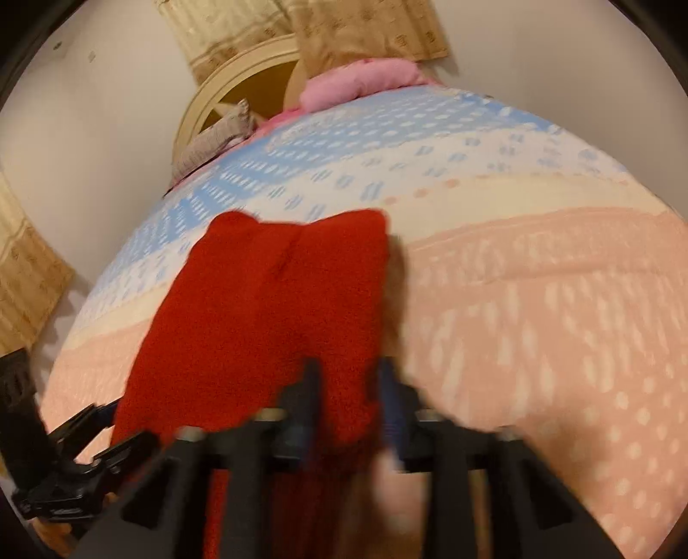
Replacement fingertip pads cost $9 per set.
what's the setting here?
It's a bedroom, with a bed under a patterned cover.

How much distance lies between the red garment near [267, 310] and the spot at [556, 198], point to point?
10.5 inches

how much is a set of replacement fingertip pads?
A set costs $9.

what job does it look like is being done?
Handling a red cloth, possibly folding it

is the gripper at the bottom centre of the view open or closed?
It's open, with a gap between the two jaws.

